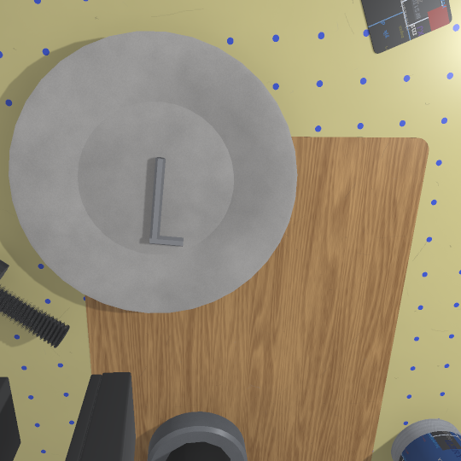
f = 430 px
Looking down the gripper's axis, how far ahead of the tips is the plate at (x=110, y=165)?
A. 0.119m
B. 0.238m
C. 0.060m
-> B
my fingertips and the spot at (x=353, y=370): how far apart?
A. 0.106m
B. 0.348m
C. 0.631m
D. 0.192m
-> B
Need the left-right offset of the hex key wrt the fingertips.
-> right 0.007m
how far do the fingers have to go forward to get to the hex key
A. 0.121m
B. 0.232m
-> B
Which vertical way does the arm shift, in its camera's picture, to aim straight at the spot at (x=59, y=448)?
A. down
B. up
-> A
